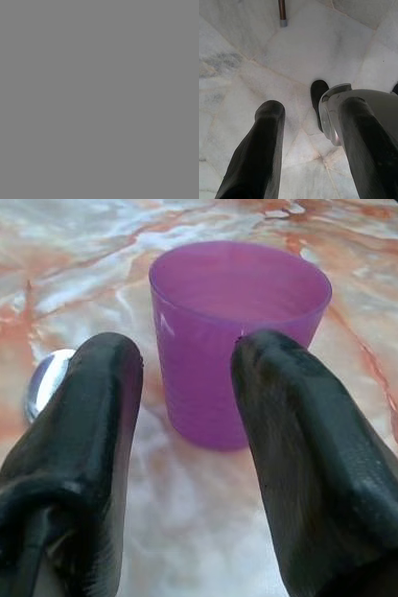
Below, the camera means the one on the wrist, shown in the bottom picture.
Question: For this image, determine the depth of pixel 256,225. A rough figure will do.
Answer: About 463 mm.

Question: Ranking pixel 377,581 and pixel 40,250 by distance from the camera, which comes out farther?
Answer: Pixel 40,250.

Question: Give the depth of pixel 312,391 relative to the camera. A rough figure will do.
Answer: About 70 mm.

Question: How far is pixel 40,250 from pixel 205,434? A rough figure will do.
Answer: About 274 mm.

